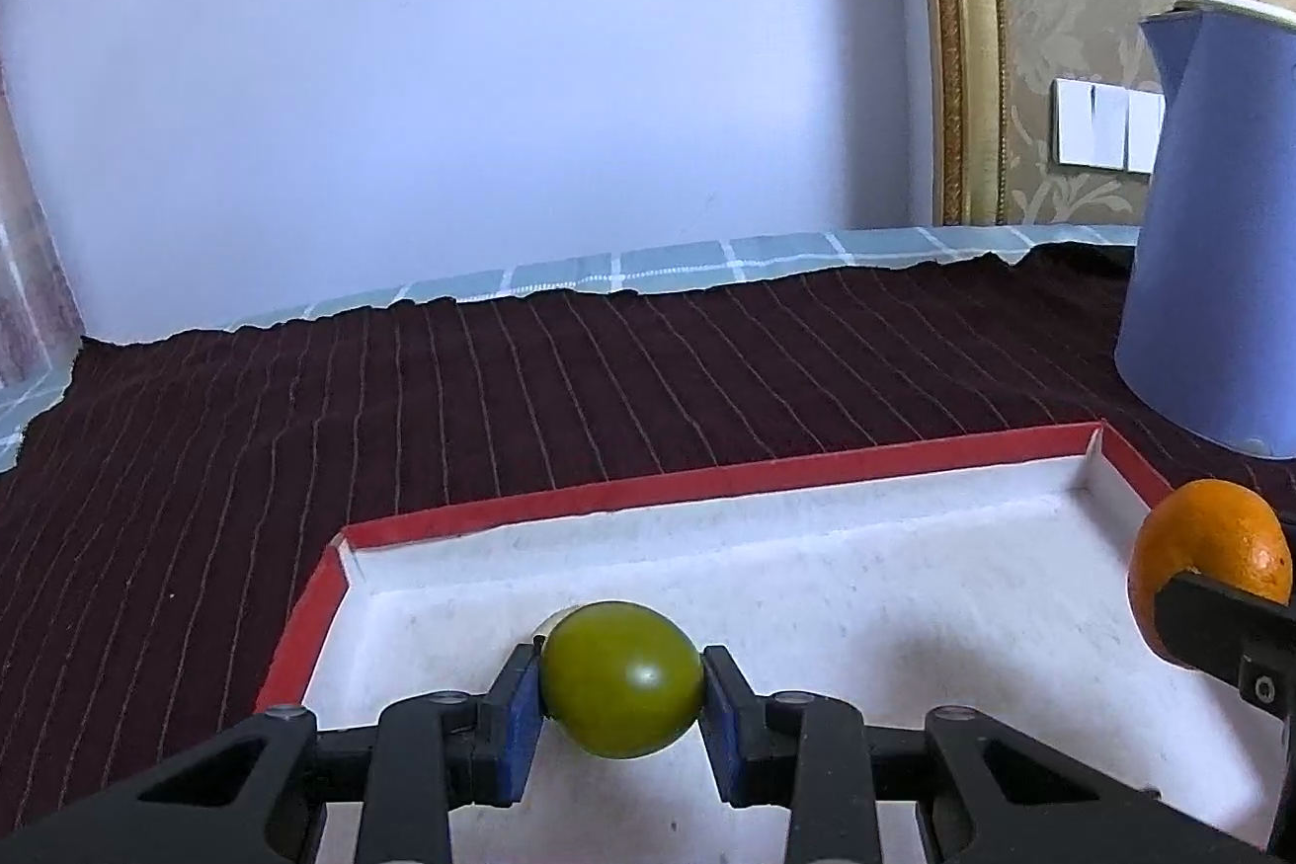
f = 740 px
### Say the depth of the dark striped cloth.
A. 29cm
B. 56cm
A.

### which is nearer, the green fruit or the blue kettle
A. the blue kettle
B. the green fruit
B.

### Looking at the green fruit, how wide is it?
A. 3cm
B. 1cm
A.

